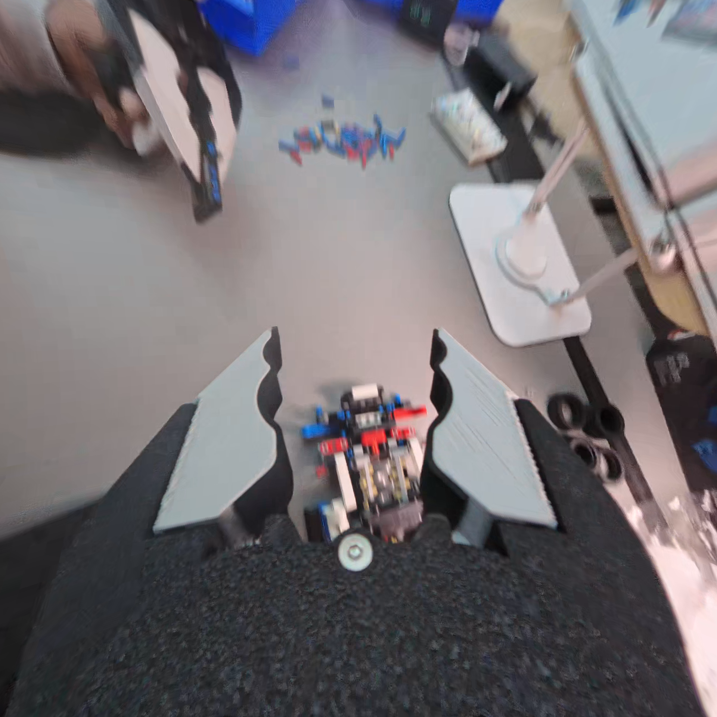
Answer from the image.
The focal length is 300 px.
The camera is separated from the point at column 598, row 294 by 0.43 meters.
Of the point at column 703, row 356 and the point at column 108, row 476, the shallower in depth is the point at column 108, row 476.
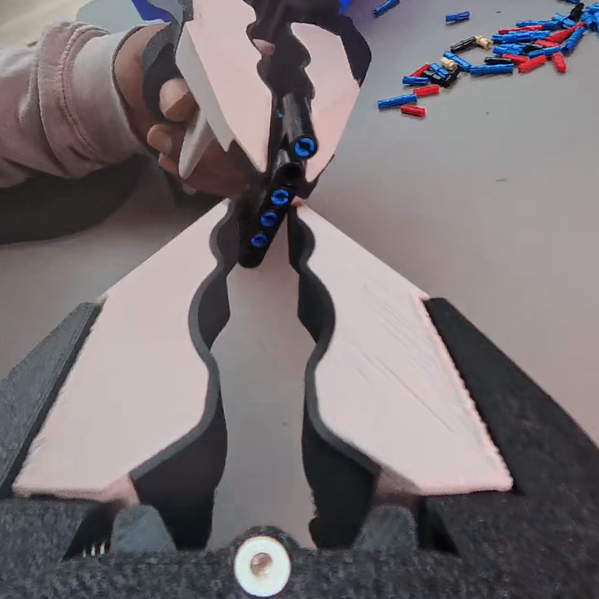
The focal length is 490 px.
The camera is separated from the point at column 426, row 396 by 0.08 meters.
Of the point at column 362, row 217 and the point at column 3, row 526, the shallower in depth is the point at column 3, row 526.
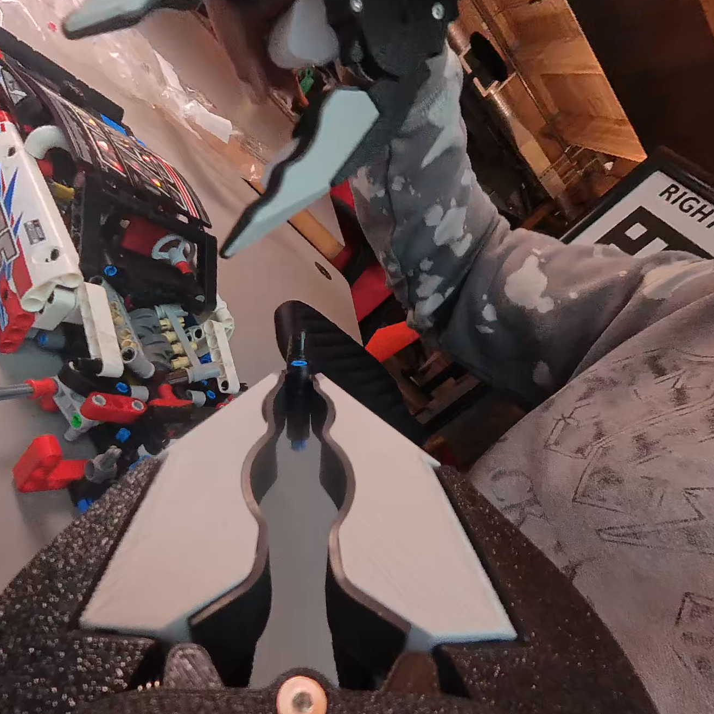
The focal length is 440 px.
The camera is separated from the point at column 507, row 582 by 0.07 meters.
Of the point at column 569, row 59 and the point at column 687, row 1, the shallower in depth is the point at column 687, row 1.
